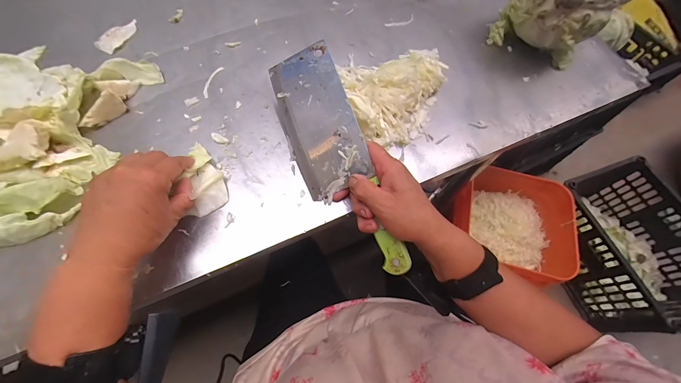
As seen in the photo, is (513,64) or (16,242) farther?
(513,64)

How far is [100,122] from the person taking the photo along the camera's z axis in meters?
0.388

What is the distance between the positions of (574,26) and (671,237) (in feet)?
3.700

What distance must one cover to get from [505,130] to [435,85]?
4.64 inches

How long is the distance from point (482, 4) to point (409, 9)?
124mm

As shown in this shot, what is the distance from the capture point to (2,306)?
30.1cm

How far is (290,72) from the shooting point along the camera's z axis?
0.359m

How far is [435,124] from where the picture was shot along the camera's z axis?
398 millimetres

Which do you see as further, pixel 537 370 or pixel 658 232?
pixel 658 232

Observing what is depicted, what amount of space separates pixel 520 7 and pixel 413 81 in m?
0.216

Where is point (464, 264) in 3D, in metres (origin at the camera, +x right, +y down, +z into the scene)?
(0.128, 0.075, 0.298)

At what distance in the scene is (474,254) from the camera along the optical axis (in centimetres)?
29.8

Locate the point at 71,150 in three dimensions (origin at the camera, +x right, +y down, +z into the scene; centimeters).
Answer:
(-33.6, -5.1, 36.0)

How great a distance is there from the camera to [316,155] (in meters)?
0.350

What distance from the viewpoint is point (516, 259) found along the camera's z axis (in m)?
0.885

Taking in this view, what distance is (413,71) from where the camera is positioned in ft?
1.236

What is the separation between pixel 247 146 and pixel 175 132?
0.102 metres

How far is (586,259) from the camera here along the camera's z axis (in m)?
0.948

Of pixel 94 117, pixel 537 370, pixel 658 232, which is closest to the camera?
pixel 537 370

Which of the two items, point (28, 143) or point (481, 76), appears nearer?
point (28, 143)

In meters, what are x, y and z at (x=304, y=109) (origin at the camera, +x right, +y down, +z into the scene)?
(-0.044, -0.100, 0.355)

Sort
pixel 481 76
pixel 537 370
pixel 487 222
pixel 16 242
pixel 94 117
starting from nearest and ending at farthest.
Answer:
1. pixel 537 370
2. pixel 16 242
3. pixel 94 117
4. pixel 481 76
5. pixel 487 222

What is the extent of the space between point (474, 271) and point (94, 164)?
466mm
